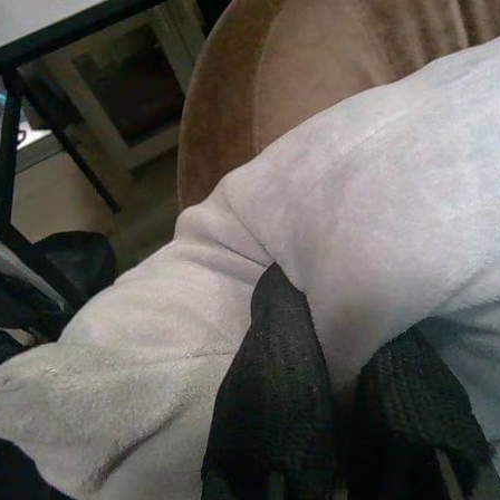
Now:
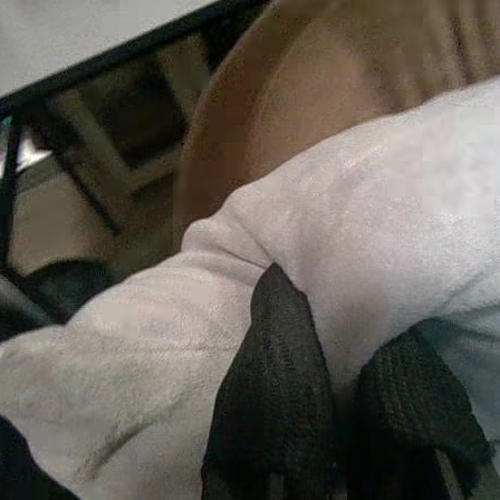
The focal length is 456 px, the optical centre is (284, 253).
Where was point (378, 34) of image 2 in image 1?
out of view
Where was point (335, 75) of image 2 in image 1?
[336, 21]
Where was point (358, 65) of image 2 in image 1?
[360, 12]
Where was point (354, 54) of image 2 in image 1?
[355, 0]
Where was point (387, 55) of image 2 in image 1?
[389, 2]
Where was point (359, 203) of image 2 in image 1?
moved
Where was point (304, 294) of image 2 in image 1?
on the gripper
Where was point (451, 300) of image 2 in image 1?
on the gripper
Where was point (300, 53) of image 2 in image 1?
out of view
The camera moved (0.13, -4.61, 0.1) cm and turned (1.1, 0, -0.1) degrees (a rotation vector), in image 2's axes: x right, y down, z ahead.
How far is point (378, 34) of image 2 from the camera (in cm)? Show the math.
Match in image 1: out of view, so can't triangulate
Estimated depth ≈ 48.5 cm
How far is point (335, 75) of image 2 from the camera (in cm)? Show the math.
Match in image 1: (336, 21)
Lens distortion: small
Without the rotation = (336, 21) rotated by (-1.1, 0, 0.1) degrees = (336, 32)
Disparity in y = 32 - 75 = -43 px
Pixels from centre = 32 - 253 = -221 px
Depth = (focal length · move down - pixels from centre · move ahead) / disparity = (456 · (-4.61) - (-221) · 0.1) / (-43) = (-2102.16 - (-22.1)) / (-43) = -2080.06 / (-43) = 48.4 cm
